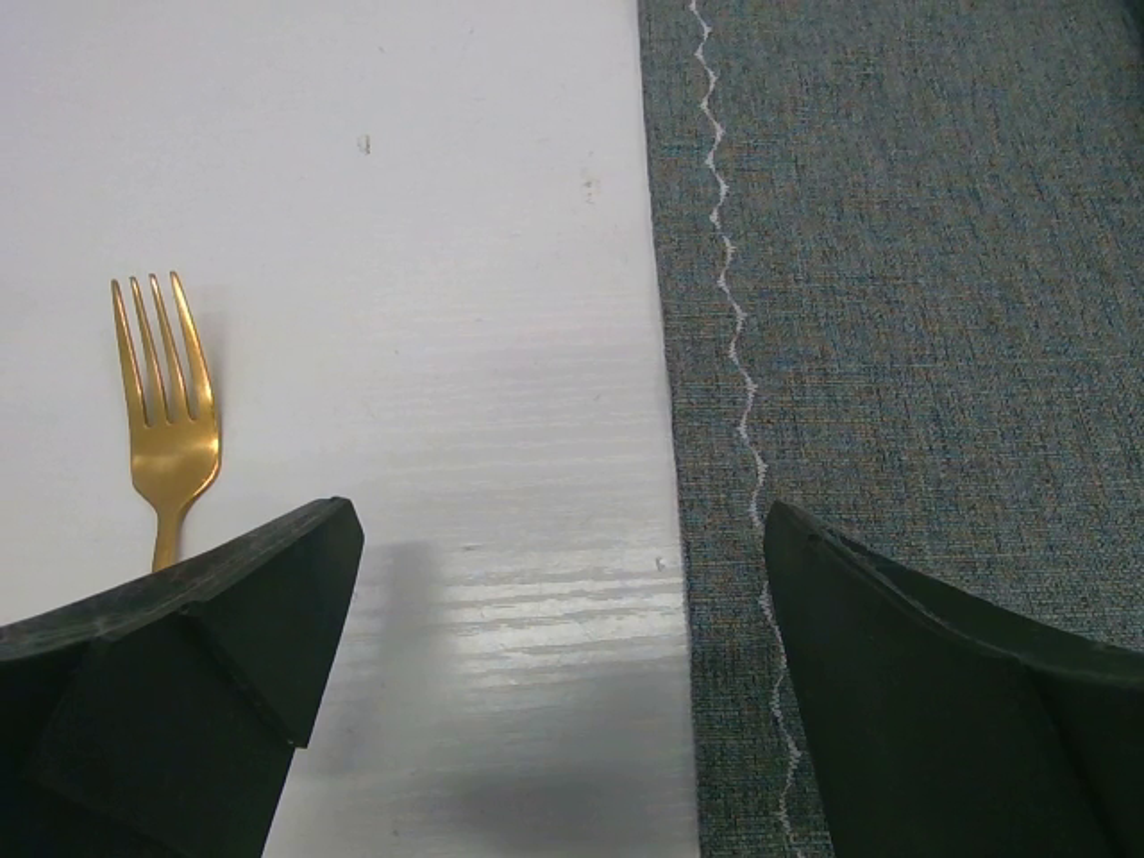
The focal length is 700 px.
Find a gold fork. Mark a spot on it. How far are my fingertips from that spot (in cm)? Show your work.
Where the fingertips would meet: pixel (558, 512), depth: about 15.0 cm
Gold fork: pixel (176, 442), depth: about 18.7 cm
Forward = object depth - fingertip depth = 18.7 - 15.0 = 3.7 cm
Right of the fingertips: about -10.5 cm
Down from the fingertips: about -1.4 cm
Straight-line distance = sqrt(forward^2 + right^2 + down^2) = sqrt(3.7^2 + (-10.5)^2 + (-1.4)^2) = 11.2 cm
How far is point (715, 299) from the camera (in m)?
0.20
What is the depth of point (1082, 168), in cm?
21.4
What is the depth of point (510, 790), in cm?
16.1
